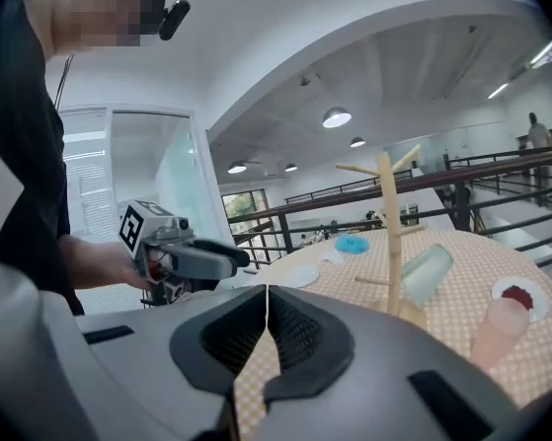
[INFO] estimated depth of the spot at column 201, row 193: 158 centimetres
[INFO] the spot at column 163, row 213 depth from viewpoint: 20 centimetres
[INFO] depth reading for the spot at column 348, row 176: 599 centimetres
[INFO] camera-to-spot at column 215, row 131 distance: 168 centimetres
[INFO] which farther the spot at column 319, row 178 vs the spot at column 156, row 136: the spot at column 319, row 178
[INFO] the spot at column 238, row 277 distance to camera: 172 centimetres
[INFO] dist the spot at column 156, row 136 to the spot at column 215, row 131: 79 centimetres
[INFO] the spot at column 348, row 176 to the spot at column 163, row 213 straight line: 694 centimetres
